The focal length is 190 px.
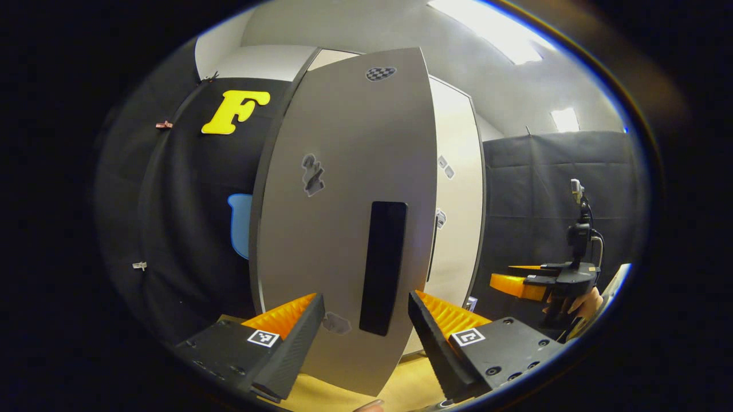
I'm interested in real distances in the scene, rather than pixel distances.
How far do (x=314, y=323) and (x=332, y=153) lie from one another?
202 millimetres

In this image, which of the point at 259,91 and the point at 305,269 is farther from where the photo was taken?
the point at 259,91

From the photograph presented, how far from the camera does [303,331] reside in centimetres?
8.6

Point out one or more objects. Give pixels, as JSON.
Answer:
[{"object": "black handle", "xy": [382, 265]}]

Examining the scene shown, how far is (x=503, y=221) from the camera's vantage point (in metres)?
0.979

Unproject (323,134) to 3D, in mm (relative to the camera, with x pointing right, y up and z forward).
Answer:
(-55, 113, 223)

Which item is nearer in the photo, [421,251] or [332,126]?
[421,251]

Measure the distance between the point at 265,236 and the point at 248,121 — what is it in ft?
2.483

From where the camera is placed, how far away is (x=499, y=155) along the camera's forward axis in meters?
1.061

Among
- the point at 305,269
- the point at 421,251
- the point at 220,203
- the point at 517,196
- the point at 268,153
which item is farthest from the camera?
the point at 517,196

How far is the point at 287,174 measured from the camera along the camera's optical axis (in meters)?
0.247

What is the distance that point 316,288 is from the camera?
0.669 ft

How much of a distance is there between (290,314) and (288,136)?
11.09 inches

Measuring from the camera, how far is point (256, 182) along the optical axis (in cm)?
27.0

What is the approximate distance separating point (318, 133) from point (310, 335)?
0.842 feet

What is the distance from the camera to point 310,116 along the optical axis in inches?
9.62

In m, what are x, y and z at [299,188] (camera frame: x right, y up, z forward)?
(-0.087, 0.030, 0.231)

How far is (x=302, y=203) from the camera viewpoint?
22.6 centimetres
